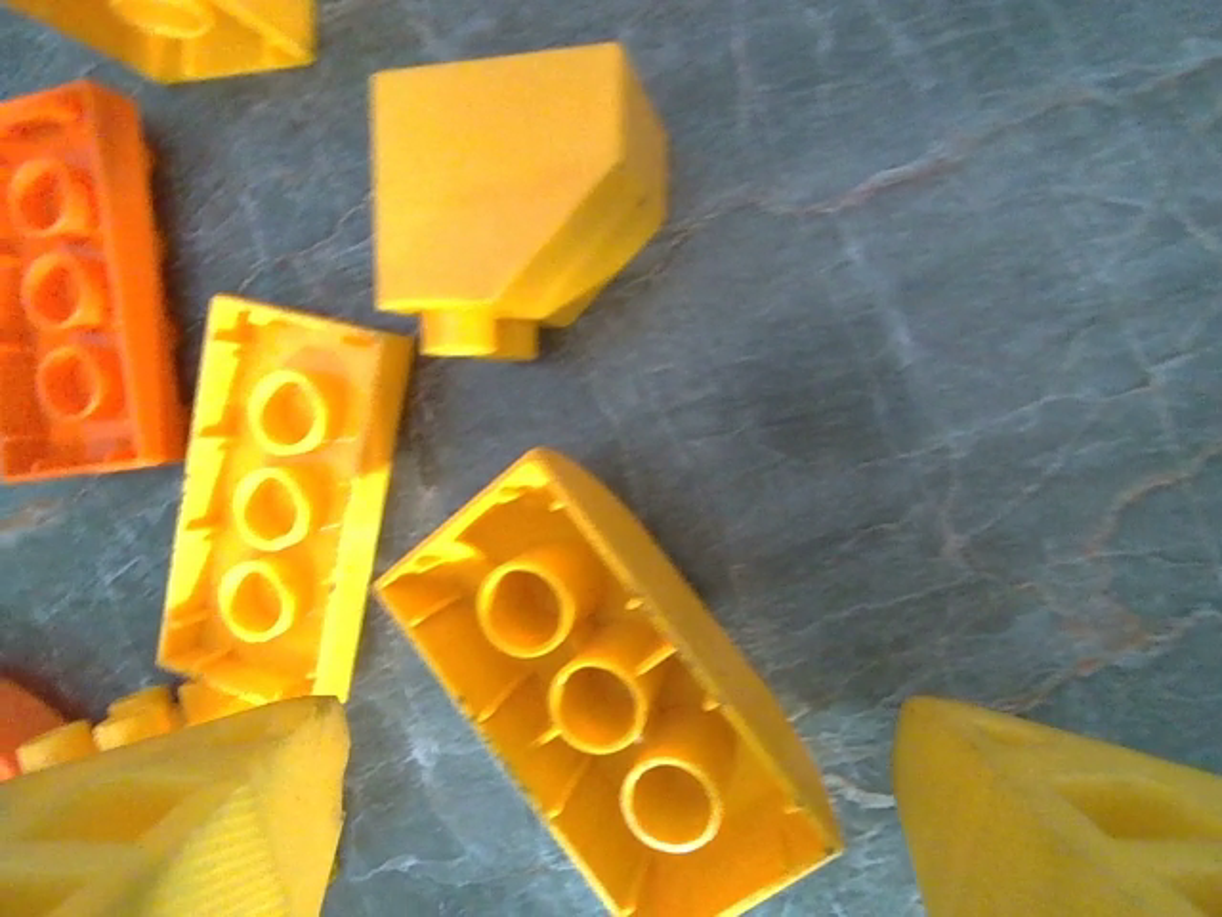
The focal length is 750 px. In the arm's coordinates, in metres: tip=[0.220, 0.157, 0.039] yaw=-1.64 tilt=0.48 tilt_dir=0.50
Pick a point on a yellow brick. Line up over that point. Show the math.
Yellow brick: at (611, 709)
Spot straight below the gripper: (633, 714)
Error right in the image ≈ -0.004 m
Error up in the image ≈ 0.000 m
Image right, in the arm's axes = (cos(yaw), sin(yaw)) = (cos(-1.64), sin(-1.64)) = (-0.069, -0.998)
Image up, in the arm's axes = (-sin(yaw), cos(yaw)) = (0.998, -0.069)
Move = error right * image right + error up * image up = -0.004 * (-0.069, -0.998) + 0.000 * (0.998, -0.069) = (0.000, 0.004) m
New position = tip + move = (0.220, 0.157) + (0.000, 0.004) = (0.220, 0.161) m
Distance to move = sqrt(0.000^2 + 0.004^2) = 0.004 m
Lined up to begin with (within 0.02 m)? 0.004 < 0.02, so yes
